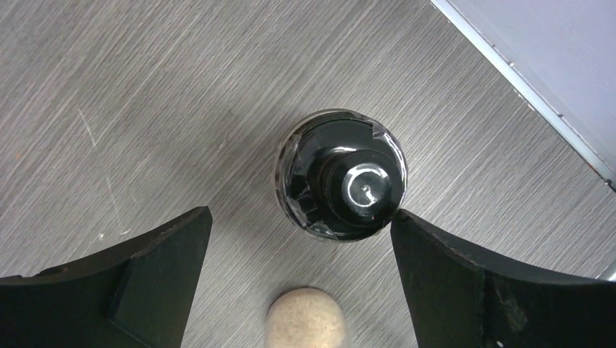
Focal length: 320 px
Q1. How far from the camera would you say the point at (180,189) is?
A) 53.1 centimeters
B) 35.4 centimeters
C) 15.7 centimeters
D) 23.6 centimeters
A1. D

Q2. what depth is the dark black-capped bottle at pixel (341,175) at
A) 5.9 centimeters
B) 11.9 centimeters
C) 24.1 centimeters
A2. B

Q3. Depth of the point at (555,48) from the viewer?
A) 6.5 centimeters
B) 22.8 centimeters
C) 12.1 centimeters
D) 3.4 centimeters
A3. B

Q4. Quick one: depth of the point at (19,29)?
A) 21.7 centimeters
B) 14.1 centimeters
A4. A

